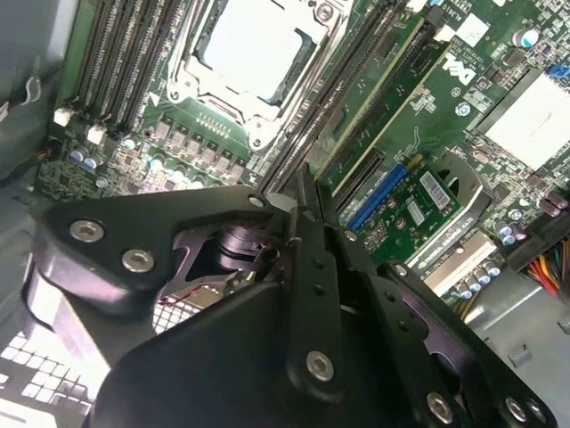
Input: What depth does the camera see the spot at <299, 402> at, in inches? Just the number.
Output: 2.3
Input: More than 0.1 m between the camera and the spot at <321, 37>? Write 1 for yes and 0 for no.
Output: 1
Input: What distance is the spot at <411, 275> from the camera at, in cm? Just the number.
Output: 12.3
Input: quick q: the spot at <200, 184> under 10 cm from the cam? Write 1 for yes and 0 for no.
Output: 0
